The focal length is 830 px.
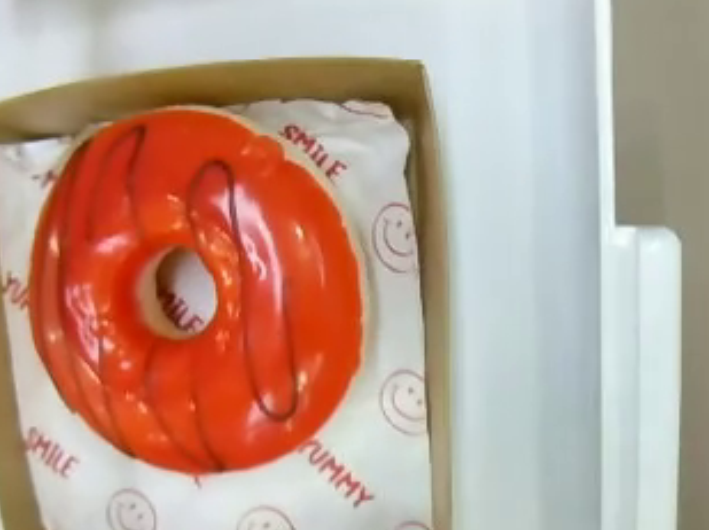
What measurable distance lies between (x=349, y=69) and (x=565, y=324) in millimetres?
84

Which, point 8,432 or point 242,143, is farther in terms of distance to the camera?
point 8,432

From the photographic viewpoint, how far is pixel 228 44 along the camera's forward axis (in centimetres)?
22.9

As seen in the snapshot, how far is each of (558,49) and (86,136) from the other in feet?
0.410

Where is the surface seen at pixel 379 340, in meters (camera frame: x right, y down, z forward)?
(0.007, 0.020, 0.220)

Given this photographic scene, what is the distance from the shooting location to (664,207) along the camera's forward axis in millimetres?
205

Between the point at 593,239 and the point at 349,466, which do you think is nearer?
the point at 593,239

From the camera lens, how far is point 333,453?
0.230 meters

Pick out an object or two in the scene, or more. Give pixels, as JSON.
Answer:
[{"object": "red donut", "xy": [193, 285]}]

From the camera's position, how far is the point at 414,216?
21.2 centimetres

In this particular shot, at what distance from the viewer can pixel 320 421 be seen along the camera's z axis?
0.200 meters

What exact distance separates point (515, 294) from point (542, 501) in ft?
0.188

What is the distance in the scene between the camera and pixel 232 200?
190 millimetres

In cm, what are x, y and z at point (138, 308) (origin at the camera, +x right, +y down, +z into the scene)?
(-5.5, 1.0, 20.9)

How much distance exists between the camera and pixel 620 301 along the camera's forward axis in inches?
7.39

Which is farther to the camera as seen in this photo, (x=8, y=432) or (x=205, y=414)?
(x=8, y=432)

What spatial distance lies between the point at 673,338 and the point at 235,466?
4.41 inches

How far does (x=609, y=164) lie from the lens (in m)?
0.187
